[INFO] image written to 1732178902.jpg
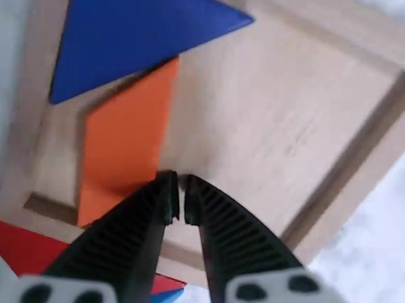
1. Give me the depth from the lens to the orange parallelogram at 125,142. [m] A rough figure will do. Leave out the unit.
0.12
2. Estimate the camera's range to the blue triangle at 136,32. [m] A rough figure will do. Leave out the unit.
0.10
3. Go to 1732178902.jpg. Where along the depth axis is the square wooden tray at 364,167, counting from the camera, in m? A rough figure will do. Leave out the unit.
0.12
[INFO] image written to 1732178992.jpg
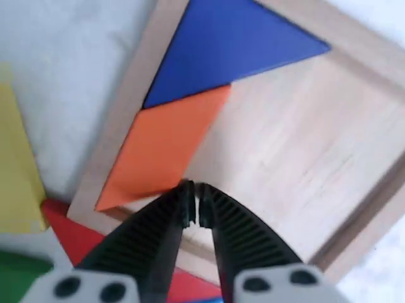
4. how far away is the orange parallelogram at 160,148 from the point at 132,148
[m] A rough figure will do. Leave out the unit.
0.01
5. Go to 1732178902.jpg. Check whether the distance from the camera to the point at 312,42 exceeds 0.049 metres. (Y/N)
Y
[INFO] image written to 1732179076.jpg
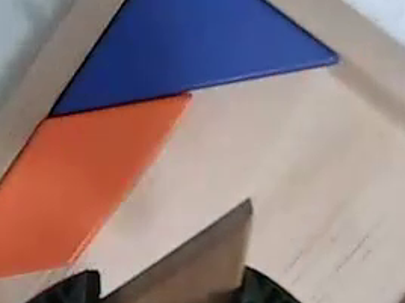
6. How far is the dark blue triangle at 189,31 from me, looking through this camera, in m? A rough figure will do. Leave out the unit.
0.16
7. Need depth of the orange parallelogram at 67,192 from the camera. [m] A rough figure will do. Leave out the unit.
0.16
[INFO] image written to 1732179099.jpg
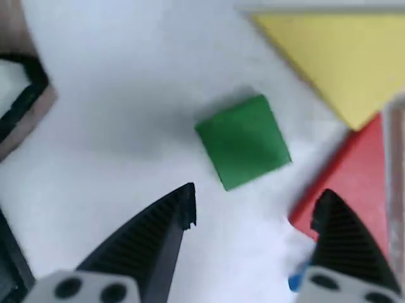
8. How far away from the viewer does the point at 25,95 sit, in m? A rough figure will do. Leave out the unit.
0.13
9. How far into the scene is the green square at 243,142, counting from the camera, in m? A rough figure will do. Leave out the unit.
0.13
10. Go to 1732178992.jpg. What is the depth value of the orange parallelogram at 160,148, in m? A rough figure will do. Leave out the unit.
0.11
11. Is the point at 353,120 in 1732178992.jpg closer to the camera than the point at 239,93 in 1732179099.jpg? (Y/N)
Y
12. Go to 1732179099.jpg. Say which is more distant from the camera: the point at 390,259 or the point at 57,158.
point at 390,259
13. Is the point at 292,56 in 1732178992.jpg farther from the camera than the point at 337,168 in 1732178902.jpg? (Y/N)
N
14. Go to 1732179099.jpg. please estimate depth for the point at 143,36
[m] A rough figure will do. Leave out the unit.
0.13
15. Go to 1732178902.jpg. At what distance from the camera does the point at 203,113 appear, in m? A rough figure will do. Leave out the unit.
0.11
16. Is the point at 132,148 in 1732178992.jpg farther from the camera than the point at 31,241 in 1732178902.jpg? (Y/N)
N
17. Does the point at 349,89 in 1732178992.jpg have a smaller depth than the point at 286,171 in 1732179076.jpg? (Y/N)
Y
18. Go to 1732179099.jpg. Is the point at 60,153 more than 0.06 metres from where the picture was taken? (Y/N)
Y
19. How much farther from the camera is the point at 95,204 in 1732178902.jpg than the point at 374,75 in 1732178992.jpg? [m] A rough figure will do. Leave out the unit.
0.03
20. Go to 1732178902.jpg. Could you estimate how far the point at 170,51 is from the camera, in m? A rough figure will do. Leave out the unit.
0.10
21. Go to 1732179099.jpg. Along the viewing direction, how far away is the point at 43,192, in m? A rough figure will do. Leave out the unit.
0.14
